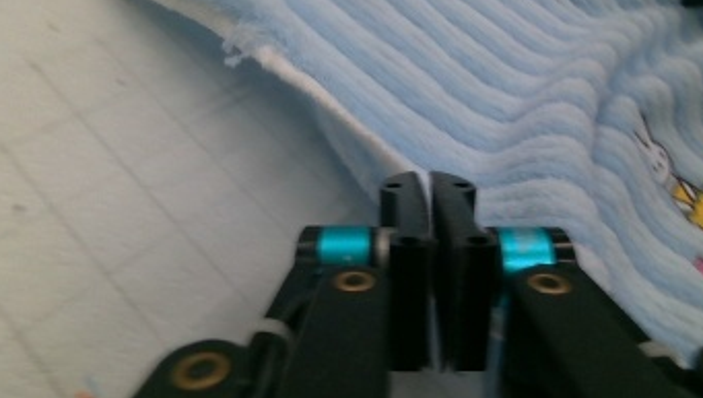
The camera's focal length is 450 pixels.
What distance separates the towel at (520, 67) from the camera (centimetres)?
17.1 centimeters
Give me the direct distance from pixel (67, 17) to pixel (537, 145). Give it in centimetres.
15.6 centimeters
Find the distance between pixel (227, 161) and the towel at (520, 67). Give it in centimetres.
11.7 centimeters
